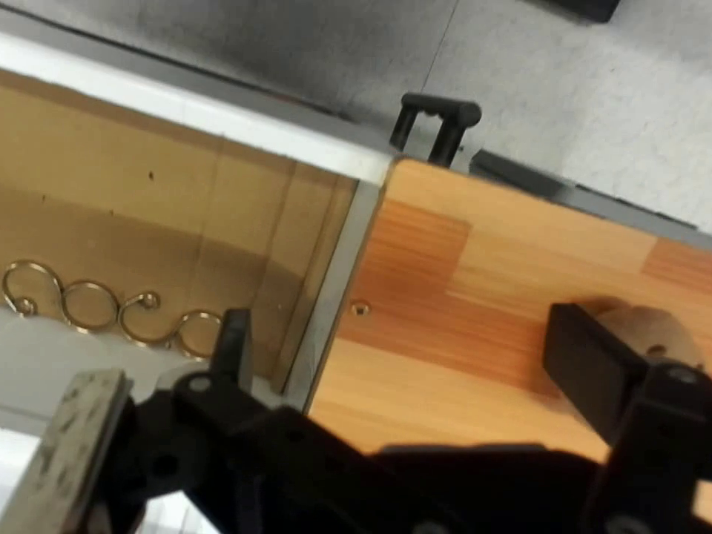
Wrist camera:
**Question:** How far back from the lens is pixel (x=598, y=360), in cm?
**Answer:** 13.8

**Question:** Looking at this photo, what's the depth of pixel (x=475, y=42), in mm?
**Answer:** 811

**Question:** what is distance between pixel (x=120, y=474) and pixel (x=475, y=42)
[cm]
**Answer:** 82.9

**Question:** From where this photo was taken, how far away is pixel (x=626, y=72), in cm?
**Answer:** 84.5

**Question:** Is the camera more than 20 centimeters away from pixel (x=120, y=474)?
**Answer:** no

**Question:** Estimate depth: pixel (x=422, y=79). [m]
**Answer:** 0.822

